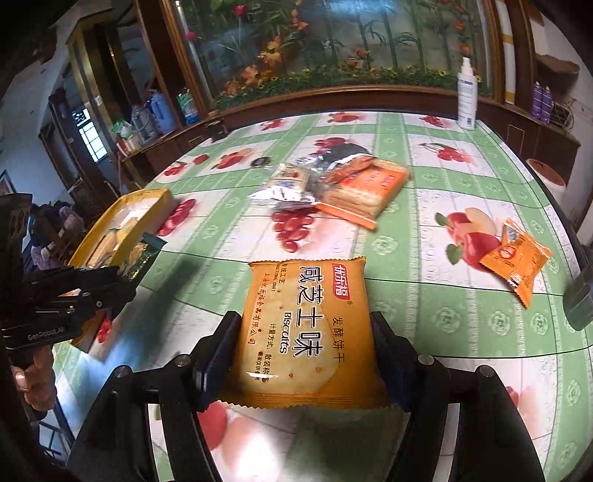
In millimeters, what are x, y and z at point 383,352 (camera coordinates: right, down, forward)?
(34, 41, 87)

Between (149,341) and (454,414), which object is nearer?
(454,414)

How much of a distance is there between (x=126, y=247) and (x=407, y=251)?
0.343 m

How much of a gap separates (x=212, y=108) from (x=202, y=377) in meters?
1.649

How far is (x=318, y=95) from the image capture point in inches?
38.97

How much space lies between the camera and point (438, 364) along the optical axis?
67 millimetres

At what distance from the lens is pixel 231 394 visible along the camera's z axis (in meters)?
0.082

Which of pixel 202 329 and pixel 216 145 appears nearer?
pixel 202 329

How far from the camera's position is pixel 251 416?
0.400ft

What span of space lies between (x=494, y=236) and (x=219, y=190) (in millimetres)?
380

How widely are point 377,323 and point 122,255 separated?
31.8 centimetres

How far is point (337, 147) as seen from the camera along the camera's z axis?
0.267 meters

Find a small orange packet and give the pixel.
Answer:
(517, 260)

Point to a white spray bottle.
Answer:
[467,96]

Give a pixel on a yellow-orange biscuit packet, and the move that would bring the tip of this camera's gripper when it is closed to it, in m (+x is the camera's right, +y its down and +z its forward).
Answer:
(306, 326), offset (0.001, -0.002, -0.023)

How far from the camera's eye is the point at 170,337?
0.578ft

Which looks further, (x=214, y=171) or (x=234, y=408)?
(x=214, y=171)

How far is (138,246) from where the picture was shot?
0.608 feet

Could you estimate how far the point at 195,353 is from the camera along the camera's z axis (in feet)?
0.254

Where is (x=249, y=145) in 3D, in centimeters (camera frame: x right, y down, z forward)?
(-12.0, -25.1, 46.9)
